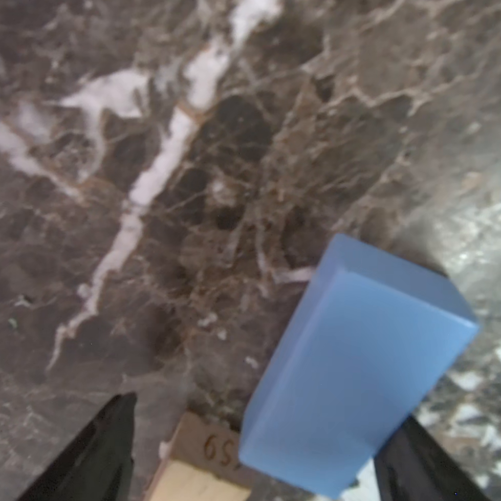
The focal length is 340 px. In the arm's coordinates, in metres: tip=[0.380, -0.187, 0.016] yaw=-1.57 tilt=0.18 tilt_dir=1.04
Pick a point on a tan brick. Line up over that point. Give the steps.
Tan brick: at (197, 483)
Going straight down, the gripper lands at: (251, 413)
Gap right in the picture ≈ -0.014 m
Gap up in the picture ≈ -0.016 m
Picture right, in the arm's axes = (cos(yaw), sin(yaw)) = (cos(-1.57), sin(-1.57)) = (0.001, -1.000)
Picture up, in the arm's axes = (-sin(yaw), cos(yaw)) = (1.000, 0.001)
Move = gap right × picture right + gap up × picture up = -0.014 × (0.001, -1.000) + (-0.016) × (1.000, 0.001) = (-0.016, 0.014) m
Target = tip + move = (0.380, -0.187) + (-0.016, 0.014) = (0.364, -0.173) m
Length of the move = √((-0.016)² + 0.014²) = 0.021 m
Already lined up (within 0.02 m)? 0.021 ≥ 0.02, so no
